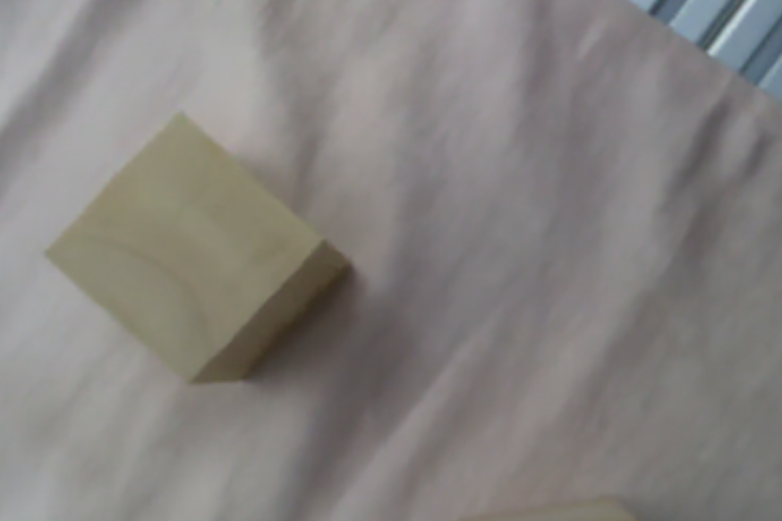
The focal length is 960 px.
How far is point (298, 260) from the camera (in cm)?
28.1
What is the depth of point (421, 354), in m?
0.339
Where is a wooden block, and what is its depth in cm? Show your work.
Position in the image: (185, 251)
Edge pixels: (130, 331), (261, 188)
Size in the image = √((261 − 130)² + (331 − 188)²) = 194 px
Real size ≈ 5.6 cm
Distance = focal length × real size / size in the image = 960 × 5.6 / 194 = 27.7 cm
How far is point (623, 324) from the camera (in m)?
0.341
